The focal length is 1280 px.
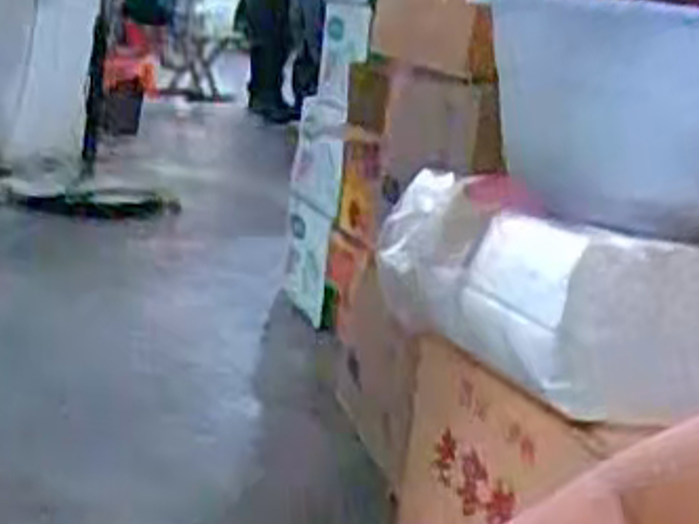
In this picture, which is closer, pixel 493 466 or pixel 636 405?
pixel 636 405

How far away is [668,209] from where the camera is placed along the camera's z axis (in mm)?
1095

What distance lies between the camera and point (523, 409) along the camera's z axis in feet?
3.955

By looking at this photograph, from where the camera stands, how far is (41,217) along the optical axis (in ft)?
8.839

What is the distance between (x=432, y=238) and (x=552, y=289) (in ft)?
0.794

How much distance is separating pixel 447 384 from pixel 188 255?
1.136m

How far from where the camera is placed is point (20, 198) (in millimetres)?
2743

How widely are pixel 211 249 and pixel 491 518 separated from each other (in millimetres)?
1254

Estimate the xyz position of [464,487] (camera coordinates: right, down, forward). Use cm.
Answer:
(11.9, 23.4, 133.7)

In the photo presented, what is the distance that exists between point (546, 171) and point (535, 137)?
0.036m

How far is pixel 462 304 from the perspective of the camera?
125.7cm

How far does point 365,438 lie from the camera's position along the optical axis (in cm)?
150.5

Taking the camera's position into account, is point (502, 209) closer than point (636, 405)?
No

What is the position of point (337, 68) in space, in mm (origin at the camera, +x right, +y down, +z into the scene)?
(-21, -329, 2189)

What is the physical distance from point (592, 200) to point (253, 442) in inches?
22.80

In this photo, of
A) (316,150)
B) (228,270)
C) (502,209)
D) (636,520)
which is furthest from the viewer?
(228,270)

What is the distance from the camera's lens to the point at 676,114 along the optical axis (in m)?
1.034

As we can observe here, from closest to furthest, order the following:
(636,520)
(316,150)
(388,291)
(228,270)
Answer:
(636,520) < (388,291) < (316,150) < (228,270)

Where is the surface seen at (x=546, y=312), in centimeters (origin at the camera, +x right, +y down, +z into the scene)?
(16.4, 4.2, 108.7)

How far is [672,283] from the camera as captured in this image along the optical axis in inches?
42.49

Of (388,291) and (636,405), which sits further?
(388,291)

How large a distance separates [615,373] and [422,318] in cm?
31.9

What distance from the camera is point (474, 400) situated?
1290mm
